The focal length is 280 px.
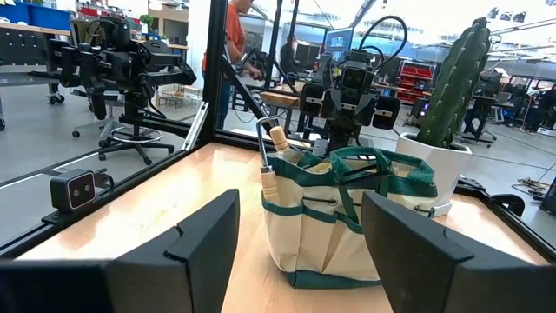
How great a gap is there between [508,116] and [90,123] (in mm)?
7034

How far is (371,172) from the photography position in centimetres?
30.4

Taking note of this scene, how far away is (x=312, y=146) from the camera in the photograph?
2.839 feet

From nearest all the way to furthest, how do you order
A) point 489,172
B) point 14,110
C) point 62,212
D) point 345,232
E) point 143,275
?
point 143,275
point 345,232
point 62,212
point 14,110
point 489,172

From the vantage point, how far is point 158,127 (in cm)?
82.7

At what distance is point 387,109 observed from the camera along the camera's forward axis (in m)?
0.558

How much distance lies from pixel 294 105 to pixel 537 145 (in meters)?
5.822

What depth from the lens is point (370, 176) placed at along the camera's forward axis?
0.985 ft

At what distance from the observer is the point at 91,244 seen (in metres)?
0.344

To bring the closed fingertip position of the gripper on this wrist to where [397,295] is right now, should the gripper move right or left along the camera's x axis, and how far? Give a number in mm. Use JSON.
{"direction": "right", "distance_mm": 24}

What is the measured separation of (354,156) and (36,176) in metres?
2.533

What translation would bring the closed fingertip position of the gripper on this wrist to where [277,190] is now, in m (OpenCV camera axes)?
(-0.009, 0.021, 0.202)

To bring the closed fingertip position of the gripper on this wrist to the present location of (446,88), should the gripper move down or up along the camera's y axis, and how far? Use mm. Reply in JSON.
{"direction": "up", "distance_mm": 142}

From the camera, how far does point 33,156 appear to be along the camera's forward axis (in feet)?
7.790

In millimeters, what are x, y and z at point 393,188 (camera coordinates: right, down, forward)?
(126, 36, 304)

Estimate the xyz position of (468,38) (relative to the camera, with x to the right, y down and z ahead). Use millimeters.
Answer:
(340, -205, 493)

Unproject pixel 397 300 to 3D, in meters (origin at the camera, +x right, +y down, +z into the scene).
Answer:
(0.035, 0.042, 0.081)

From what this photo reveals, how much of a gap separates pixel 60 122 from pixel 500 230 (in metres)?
4.056

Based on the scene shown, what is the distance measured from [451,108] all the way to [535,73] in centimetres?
611.2

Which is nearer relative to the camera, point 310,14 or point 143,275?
point 143,275

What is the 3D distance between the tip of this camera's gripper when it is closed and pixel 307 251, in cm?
22.9

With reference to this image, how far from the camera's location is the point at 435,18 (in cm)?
449.2

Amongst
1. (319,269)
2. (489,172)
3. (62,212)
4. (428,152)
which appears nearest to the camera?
(319,269)

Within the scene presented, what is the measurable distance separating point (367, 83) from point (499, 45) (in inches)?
227.32

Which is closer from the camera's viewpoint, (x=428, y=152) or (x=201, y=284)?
(x=201, y=284)

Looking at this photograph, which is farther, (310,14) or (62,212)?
(310,14)

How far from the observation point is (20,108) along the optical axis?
3517 millimetres
